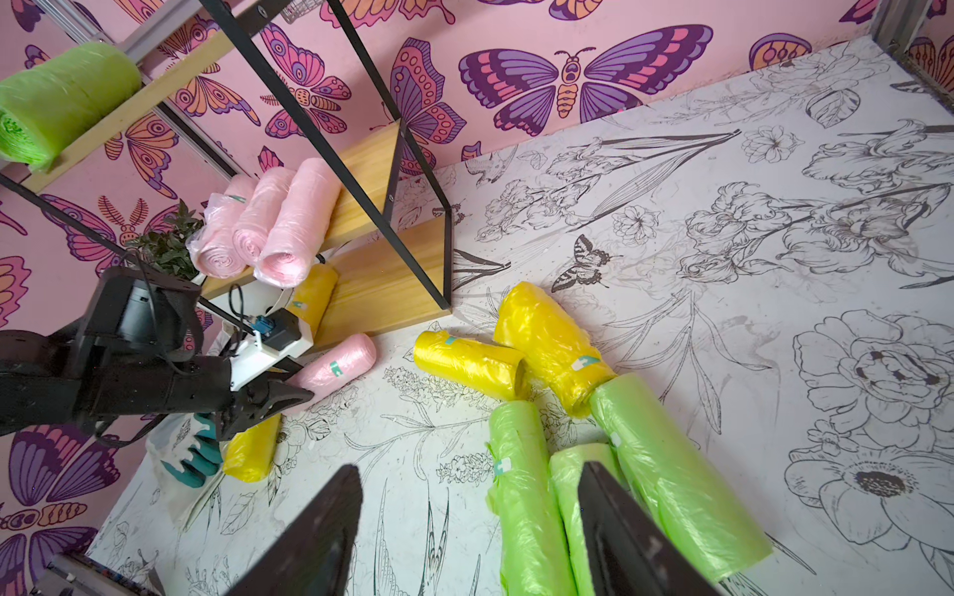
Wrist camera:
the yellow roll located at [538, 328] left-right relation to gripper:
right
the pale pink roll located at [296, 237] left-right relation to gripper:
left
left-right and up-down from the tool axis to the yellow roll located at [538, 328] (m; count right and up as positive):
0.068, -0.094
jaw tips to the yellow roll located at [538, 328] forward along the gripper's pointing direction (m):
0.228
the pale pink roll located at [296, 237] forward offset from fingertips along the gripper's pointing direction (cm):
24.9
